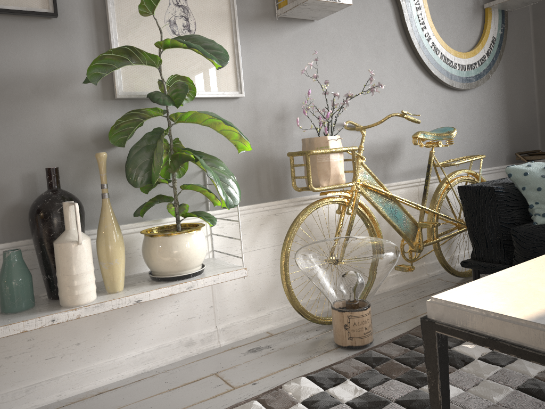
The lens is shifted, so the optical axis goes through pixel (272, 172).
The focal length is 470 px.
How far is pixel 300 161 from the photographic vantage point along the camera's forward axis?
236 centimetres

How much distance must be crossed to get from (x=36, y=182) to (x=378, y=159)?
5.70 ft

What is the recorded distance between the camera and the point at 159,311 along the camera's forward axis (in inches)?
76.5

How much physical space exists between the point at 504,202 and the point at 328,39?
46.6 inches

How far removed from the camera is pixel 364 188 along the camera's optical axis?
7.62ft

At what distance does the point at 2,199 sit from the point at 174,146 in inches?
24.8

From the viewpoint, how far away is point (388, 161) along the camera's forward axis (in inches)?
106

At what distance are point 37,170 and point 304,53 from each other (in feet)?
4.45

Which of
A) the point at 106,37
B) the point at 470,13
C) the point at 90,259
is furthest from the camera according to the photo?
the point at 470,13

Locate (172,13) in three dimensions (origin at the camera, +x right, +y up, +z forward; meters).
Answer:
(-0.42, 0.67, 1.98)

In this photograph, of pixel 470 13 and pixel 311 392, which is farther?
pixel 470 13

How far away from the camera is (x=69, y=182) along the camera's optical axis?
1.76 metres

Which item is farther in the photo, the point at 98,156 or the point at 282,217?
the point at 282,217

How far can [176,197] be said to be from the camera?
1.78m

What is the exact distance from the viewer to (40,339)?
1.70 metres

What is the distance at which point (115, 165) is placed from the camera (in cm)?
186

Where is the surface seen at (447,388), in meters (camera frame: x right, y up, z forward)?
(0.35, -0.43, 0.93)

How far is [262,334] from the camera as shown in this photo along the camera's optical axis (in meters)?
2.17

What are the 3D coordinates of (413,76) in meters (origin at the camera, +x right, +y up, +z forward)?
(0.85, 0.58, 2.83)

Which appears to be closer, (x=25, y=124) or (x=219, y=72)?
(x=25, y=124)

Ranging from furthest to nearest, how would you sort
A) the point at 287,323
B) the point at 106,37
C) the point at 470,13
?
the point at 470,13 > the point at 287,323 > the point at 106,37

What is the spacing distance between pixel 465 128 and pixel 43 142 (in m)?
2.53

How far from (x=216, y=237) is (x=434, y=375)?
1.30 m
